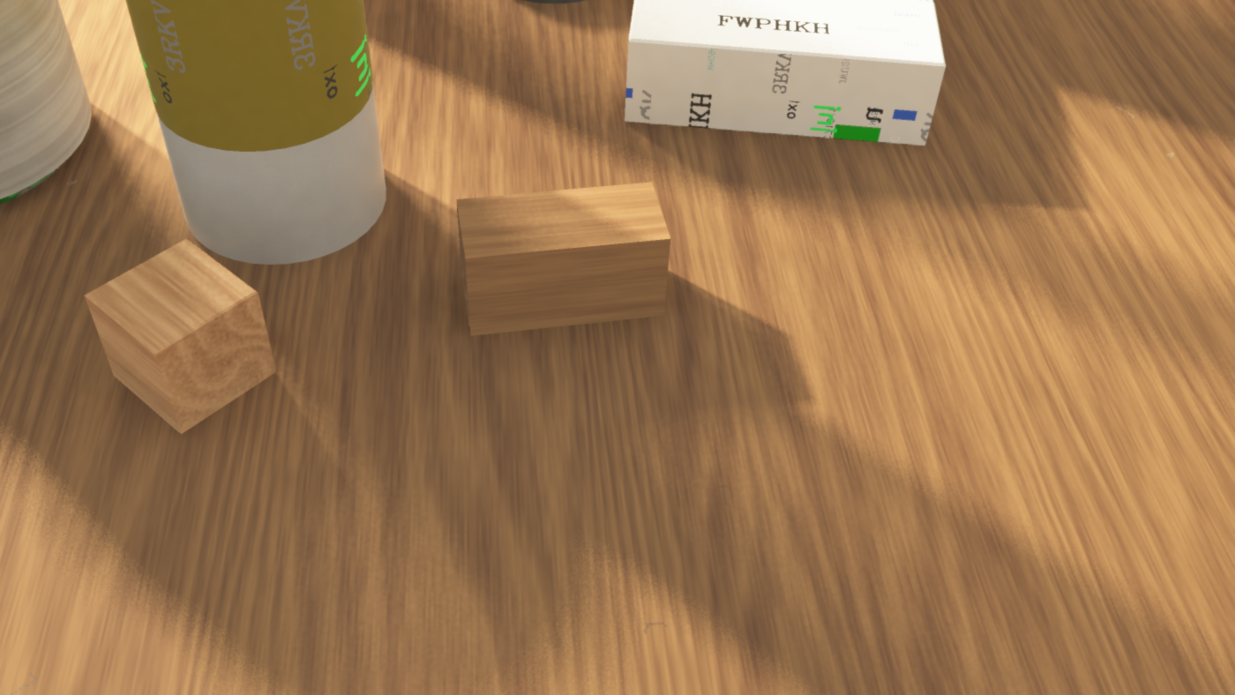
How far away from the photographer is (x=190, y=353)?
0.301m

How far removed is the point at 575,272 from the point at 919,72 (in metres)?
0.138

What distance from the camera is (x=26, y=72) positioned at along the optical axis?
13.95 inches

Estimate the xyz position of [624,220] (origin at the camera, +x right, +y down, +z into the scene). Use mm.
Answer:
(2, -34, 335)

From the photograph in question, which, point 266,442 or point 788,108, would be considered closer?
point 266,442

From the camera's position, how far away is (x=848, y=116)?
1.329 feet

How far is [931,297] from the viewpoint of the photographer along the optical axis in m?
0.360

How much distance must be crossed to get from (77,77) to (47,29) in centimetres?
2.5

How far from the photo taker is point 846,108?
0.403m

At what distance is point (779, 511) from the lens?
11.94 inches

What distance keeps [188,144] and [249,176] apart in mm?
18

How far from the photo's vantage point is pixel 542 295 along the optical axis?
13.23 inches

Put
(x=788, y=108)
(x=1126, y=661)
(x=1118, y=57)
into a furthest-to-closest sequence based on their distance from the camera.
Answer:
(x=1118, y=57) > (x=788, y=108) > (x=1126, y=661)

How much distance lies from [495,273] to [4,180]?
154 mm

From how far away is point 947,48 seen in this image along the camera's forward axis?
0.454 meters

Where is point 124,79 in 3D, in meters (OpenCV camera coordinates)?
(-0.166, -0.090, 0.421)

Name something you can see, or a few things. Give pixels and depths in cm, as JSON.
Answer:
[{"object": "cube", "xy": [183, 333], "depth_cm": 29.7}]

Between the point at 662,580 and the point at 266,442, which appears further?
the point at 266,442
